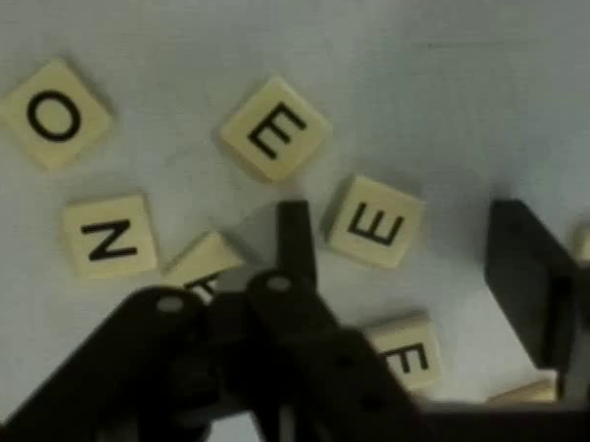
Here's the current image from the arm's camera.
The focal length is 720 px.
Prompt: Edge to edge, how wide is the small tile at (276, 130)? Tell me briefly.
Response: It measures about 2.0 centimeters.

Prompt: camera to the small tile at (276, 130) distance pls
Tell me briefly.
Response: It's 15.9 centimeters away.

